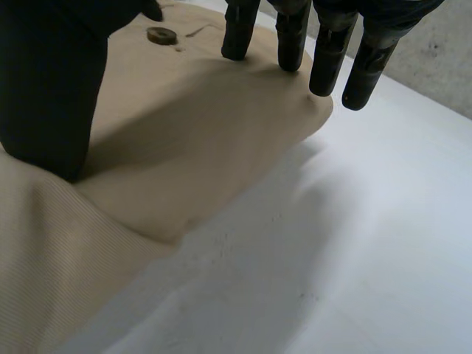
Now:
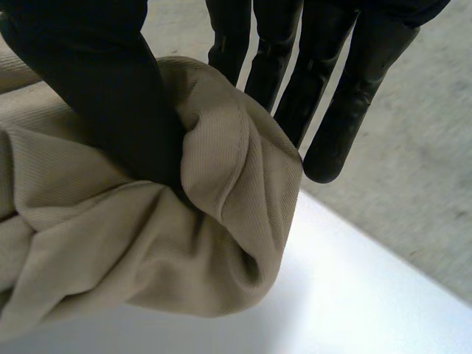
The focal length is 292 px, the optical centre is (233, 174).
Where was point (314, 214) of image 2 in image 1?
[416, 102]
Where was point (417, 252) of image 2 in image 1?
out of view
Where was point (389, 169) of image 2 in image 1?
out of view
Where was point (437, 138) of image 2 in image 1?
out of view
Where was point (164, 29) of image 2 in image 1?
out of view
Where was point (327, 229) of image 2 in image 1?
[430, 113]
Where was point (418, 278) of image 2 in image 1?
out of view
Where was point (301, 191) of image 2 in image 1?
[400, 84]
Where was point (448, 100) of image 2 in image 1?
out of view
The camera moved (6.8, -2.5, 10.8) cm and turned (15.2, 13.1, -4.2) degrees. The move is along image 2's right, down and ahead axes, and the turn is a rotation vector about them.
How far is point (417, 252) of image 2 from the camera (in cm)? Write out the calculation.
Match in image 1: out of view, so can't triangulate
Estimated depth ~ 45.1 cm
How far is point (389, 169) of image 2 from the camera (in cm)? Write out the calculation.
Match in image 1: out of view, so can't triangulate
Estimated depth ~ 46.1 cm
